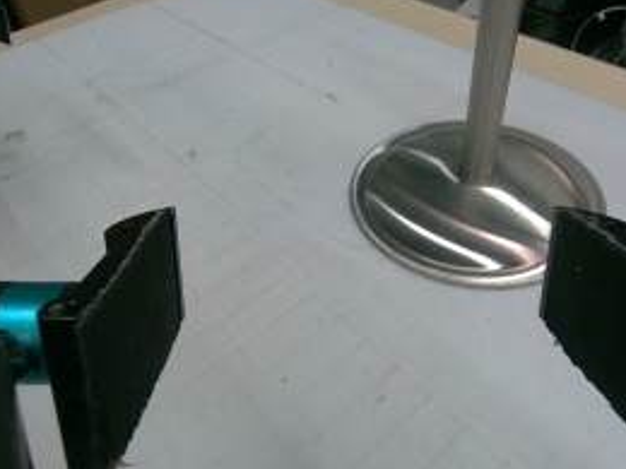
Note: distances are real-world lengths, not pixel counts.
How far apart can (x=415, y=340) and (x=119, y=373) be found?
201mm

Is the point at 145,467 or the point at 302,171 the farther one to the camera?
the point at 302,171

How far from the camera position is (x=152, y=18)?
0.554 metres

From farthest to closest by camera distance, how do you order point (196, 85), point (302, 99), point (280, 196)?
point (196, 85), point (302, 99), point (280, 196)

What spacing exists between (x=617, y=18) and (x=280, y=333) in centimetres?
169.4

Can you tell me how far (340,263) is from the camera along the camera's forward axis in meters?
0.293

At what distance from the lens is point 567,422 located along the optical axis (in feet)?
0.732

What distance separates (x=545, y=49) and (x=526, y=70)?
46mm

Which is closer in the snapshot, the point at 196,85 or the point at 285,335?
the point at 285,335

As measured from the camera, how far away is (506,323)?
0.259m

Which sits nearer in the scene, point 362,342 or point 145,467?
point 145,467

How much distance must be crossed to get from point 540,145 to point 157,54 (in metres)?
0.352

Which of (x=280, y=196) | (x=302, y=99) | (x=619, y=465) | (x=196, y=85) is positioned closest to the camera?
(x=619, y=465)

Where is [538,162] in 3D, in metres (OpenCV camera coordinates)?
(0.139, -0.045, 0.323)

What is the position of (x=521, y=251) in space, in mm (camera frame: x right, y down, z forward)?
(111, 9, 281)

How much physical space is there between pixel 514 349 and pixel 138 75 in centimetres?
38.8

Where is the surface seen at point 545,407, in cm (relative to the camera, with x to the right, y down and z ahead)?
(10.1, 7.5, 22.9)

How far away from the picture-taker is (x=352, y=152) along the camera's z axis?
1.163 feet

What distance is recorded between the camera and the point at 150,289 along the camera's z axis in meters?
0.086

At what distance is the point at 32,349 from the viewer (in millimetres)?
72

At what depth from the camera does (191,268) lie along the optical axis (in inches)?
11.82

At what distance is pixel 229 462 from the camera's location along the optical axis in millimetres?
222

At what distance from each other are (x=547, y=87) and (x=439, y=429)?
0.934ft
